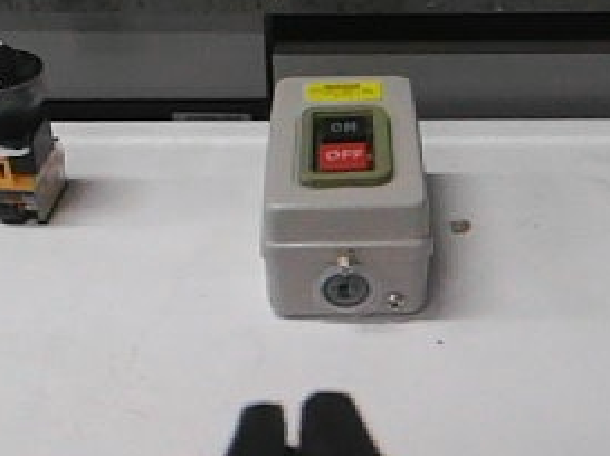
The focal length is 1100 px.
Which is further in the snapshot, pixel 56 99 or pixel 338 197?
pixel 56 99

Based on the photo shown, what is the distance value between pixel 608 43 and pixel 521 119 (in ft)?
0.17

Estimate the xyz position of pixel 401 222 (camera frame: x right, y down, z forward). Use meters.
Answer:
(0.032, -0.002, 0.366)

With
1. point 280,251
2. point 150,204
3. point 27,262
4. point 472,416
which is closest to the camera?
point 472,416

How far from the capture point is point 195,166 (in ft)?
1.59

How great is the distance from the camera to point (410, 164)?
385 mm

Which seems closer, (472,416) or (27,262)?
(472,416)

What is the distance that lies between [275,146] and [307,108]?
27mm

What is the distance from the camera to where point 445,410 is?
13.90 inches

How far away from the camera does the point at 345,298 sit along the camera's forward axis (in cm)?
38.3

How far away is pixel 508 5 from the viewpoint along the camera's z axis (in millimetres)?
470

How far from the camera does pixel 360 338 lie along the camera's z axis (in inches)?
15.10

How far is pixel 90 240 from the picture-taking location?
1.444 feet

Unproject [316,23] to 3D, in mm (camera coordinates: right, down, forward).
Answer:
(5, -93, 496)

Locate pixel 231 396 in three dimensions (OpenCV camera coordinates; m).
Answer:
(-0.024, 0.055, 0.362)

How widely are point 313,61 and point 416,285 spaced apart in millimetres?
162

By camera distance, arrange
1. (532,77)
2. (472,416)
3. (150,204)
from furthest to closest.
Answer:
(532,77), (150,204), (472,416)

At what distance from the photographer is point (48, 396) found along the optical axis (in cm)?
36.5

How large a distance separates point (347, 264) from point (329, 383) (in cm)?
4.0

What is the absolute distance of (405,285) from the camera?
380 mm

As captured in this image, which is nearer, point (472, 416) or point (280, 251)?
point (472, 416)

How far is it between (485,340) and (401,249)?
0.145 feet

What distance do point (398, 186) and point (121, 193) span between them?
0.14m
